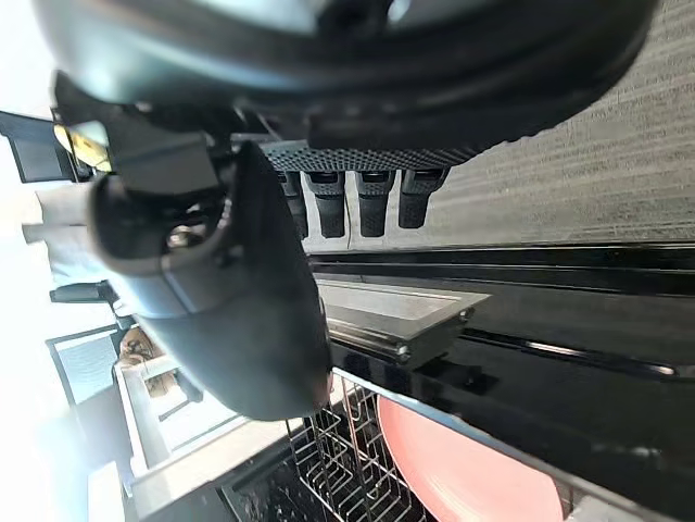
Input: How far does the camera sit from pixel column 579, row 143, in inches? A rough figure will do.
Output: ~22in
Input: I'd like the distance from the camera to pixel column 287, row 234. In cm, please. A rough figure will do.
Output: ~6cm
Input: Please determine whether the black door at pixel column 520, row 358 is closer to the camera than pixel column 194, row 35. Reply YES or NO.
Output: NO
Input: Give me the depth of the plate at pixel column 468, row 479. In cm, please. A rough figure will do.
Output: ~30cm
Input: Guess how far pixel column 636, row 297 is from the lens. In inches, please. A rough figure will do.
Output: ~5in
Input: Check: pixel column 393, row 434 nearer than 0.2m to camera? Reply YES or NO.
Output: NO
